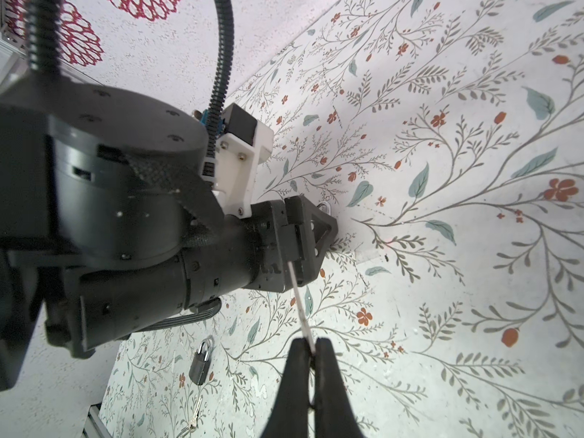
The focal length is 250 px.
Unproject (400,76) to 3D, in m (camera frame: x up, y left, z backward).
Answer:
(0.150, -0.122, -0.262)

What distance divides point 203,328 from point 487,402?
1.194 ft

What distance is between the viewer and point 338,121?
1.028 feet

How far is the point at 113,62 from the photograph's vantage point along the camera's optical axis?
25.83 inches

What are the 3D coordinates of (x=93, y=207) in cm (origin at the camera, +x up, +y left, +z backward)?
(0.4, 7.1, -9.5)

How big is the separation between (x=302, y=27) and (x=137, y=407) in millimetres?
749

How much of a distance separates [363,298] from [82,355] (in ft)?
0.629

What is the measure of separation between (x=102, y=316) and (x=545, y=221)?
256 mm

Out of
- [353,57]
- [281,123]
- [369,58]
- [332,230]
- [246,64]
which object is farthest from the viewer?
[246,64]

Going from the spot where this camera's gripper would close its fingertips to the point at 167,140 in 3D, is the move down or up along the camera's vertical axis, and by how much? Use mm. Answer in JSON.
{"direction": "up", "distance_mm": 77}

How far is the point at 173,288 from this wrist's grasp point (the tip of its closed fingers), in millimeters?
90

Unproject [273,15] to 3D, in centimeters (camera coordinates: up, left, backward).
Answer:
(38.7, 3.5, -49.2)

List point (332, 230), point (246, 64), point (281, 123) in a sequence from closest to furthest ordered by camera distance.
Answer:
point (332, 230)
point (281, 123)
point (246, 64)

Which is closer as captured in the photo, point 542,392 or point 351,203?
point 542,392

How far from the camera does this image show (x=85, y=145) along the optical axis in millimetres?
84

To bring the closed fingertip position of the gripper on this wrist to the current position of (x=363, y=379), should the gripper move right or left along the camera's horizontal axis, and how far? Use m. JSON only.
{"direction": "right", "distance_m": 0.053}

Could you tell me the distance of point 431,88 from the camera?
23.0 centimetres

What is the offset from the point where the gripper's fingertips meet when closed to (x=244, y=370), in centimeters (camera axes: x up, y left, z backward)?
(-12.1, 6.2, -20.8)

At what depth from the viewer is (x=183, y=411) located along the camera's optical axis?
0.369 m

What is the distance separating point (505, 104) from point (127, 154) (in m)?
0.251

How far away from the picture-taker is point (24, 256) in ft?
0.331

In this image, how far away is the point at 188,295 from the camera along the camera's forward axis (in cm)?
15.3

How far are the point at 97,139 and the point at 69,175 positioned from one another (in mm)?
18

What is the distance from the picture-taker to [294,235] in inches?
7.54

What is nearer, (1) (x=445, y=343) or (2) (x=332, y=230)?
(1) (x=445, y=343)

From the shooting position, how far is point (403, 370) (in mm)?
181

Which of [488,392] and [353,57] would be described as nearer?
[488,392]
